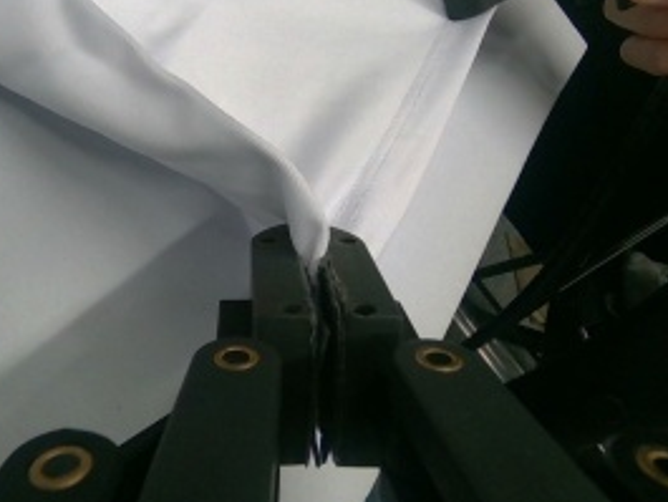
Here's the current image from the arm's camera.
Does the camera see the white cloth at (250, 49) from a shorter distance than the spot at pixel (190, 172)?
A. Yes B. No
B. No
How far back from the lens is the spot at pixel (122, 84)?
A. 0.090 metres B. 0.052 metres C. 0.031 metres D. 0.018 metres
A. 0.090 metres
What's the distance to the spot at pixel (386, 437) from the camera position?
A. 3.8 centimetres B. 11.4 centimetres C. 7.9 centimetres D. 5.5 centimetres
C. 7.9 centimetres
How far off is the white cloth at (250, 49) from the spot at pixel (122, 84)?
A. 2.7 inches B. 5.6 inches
A. 2.7 inches
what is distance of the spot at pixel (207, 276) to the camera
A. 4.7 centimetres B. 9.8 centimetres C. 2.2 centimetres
B. 9.8 centimetres
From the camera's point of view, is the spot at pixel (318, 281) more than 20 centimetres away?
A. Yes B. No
B. No
